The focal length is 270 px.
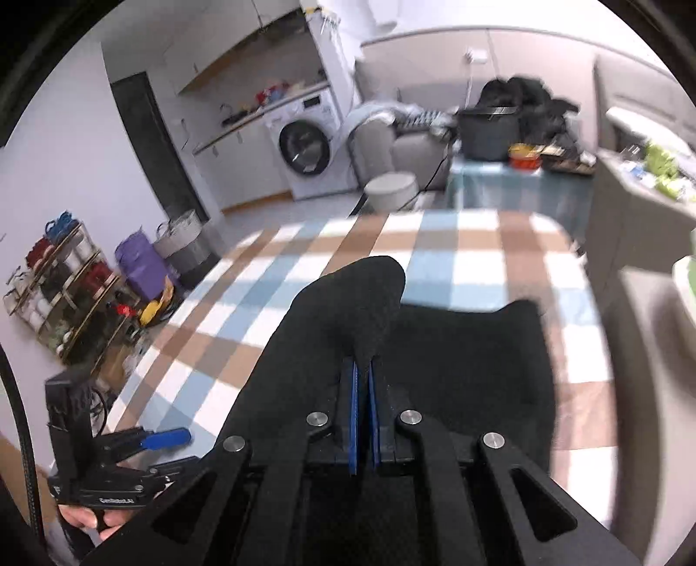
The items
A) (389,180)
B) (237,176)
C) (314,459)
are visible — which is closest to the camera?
(314,459)

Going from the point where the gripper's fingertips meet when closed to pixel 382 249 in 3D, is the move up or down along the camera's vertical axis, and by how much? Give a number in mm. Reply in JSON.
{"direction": "up", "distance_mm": 115}

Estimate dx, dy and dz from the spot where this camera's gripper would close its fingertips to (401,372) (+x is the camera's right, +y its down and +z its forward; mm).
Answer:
(38, 30, 100)

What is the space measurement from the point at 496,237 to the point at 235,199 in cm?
327.1

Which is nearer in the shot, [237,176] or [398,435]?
[398,435]

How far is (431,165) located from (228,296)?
190.2 centimetres

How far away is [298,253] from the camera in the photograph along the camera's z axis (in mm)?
492

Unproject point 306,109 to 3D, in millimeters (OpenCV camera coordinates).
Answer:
(-462, -1690, 1927)

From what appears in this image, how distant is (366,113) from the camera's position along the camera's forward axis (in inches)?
67.96

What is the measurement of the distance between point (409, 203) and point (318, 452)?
1.720 meters

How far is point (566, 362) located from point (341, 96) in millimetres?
2466

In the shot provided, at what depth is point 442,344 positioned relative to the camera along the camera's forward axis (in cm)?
24.1

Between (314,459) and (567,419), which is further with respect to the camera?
(567,419)

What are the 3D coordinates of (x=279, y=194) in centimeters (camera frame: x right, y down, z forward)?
(-88.0, -115.7, 274.8)

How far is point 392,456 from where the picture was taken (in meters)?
0.065

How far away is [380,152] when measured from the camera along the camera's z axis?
6.229ft

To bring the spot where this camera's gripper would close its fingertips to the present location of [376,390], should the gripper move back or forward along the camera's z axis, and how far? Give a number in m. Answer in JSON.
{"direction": "back", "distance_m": 0.034}

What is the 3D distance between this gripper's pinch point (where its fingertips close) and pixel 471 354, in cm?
14.0

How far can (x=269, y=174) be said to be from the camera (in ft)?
8.447

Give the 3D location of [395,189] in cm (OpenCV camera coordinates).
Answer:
(22.9, -65.6, 152.1)

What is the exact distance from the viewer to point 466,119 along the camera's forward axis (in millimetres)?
940

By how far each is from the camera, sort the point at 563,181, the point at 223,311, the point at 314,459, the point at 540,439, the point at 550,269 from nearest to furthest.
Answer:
the point at 314,459 < the point at 540,439 < the point at 550,269 < the point at 223,311 < the point at 563,181

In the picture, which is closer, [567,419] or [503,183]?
[567,419]

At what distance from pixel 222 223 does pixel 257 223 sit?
0.858 m

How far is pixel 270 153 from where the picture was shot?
2.373m

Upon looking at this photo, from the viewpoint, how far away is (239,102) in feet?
7.752

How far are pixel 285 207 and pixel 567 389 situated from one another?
2.825 meters
